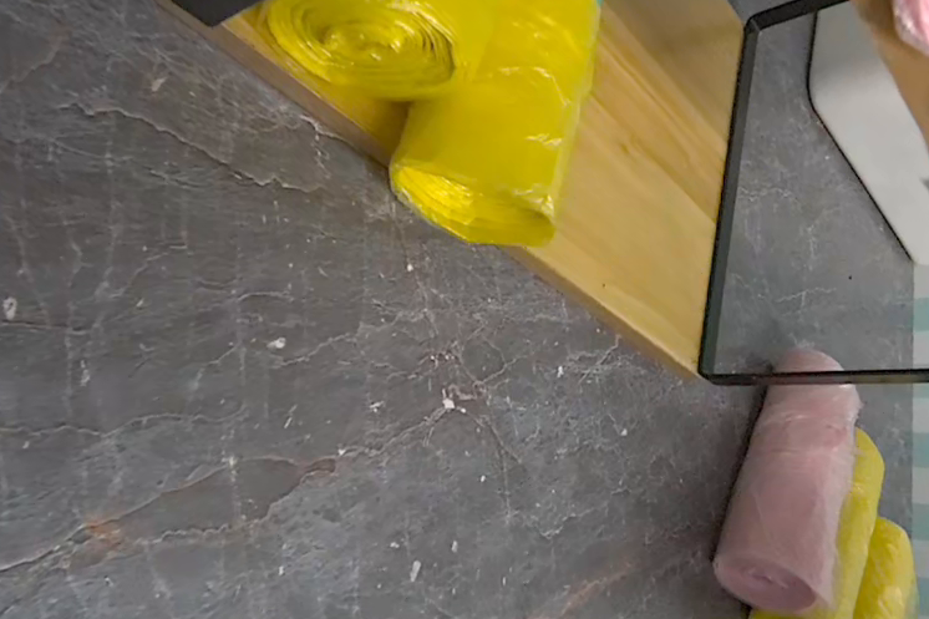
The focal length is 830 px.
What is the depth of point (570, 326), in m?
0.35
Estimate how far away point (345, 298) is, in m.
0.27
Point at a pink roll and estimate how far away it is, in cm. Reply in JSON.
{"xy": [776, 553], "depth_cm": 40.4}
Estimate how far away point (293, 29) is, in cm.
23.4
